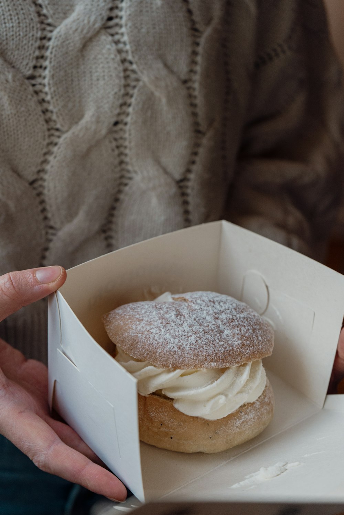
| the cream swirl distance from viewpoint | 34 cm |
| the bun bottom half observed depth | 34 cm |
| camera distance difference point (101, 112) vs the bun top lid at (191, 331) | 8 cm |
| range to point (191, 252) | 41 cm |
